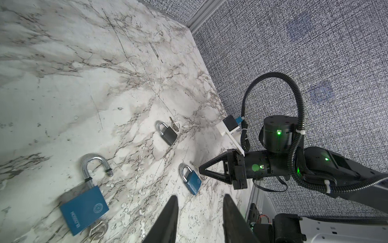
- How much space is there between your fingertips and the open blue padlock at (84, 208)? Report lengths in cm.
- Estimated at 15.5 centimeters.
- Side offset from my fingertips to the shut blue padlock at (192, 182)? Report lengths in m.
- Probably 0.014 meters to the left.
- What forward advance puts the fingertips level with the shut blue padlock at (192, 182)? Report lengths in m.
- Approx. 0.155 meters.
